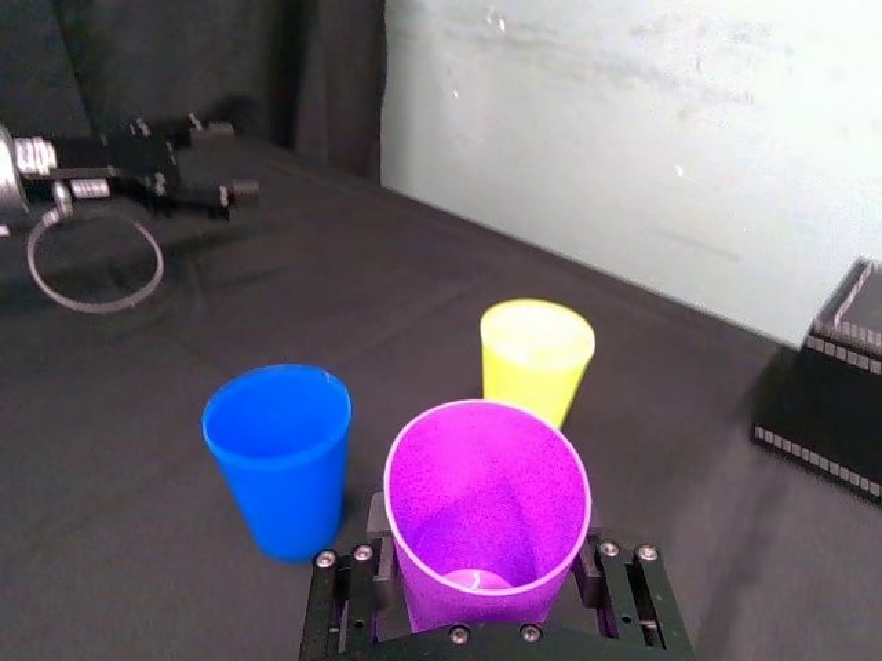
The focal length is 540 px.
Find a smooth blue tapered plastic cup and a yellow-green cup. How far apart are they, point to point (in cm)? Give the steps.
Smooth blue tapered plastic cup: pixel (277, 423), depth ~ 27.7 cm
Yellow-green cup: pixel (538, 344), depth ~ 31.9 cm
Gap in the image plane ~ 14.6 cm
Depth gap = 31.9 - 27.7 = 4.2 cm
Distance = sqrt(gap in the image plane**2 + depth gap**2) = sqrt(14.6**2 + 4.2**2) = 15.2 cm
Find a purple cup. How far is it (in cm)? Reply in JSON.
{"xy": [485, 485], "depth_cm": 18.7}
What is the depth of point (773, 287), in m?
0.680
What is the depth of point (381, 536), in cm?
16.2
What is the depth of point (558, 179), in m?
0.833
